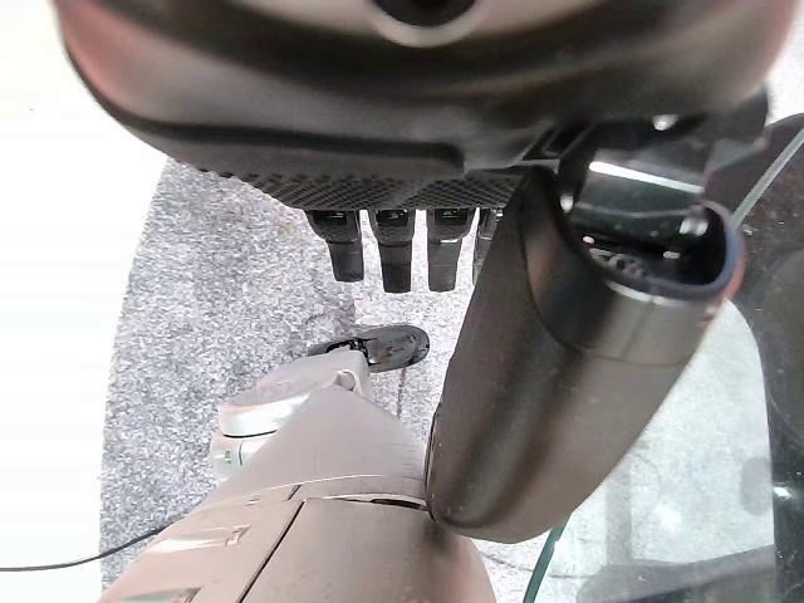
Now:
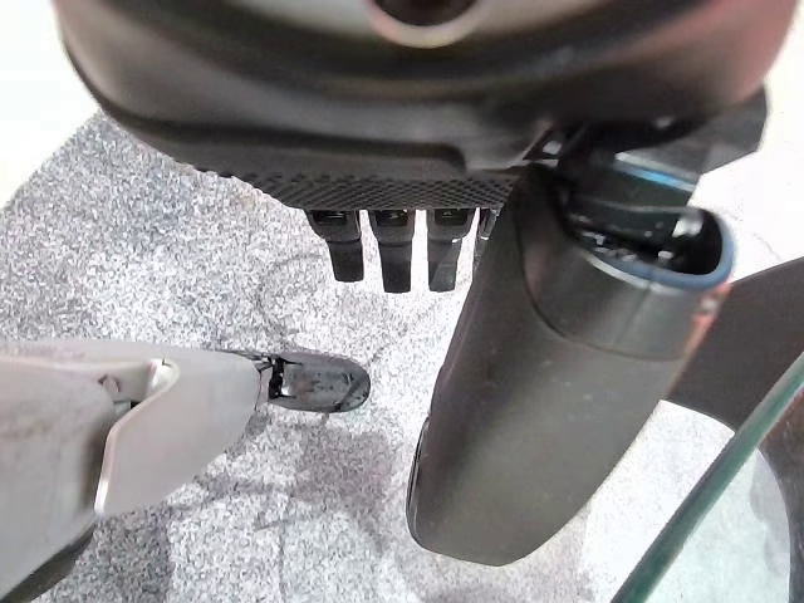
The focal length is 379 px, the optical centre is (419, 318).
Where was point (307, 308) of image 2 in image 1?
[362, 294]
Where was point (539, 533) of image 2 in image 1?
on the gripper
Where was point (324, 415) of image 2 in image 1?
[403, 369]
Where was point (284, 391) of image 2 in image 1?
[371, 360]
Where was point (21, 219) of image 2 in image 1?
[137, 295]
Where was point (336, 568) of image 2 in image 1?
hidden
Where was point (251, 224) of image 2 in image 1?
[297, 241]
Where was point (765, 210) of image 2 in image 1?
hidden
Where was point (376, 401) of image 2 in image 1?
[436, 349]
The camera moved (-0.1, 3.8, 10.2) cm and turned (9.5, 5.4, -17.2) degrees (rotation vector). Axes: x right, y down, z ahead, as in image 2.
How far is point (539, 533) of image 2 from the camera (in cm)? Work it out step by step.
Same point in image 1: it moves with the camera, so can't triangulate
Depth ≈ 7.8 cm
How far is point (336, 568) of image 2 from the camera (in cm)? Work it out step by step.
Same point in image 1: hidden, so can't triangulate
Depth ≈ 44.7 cm
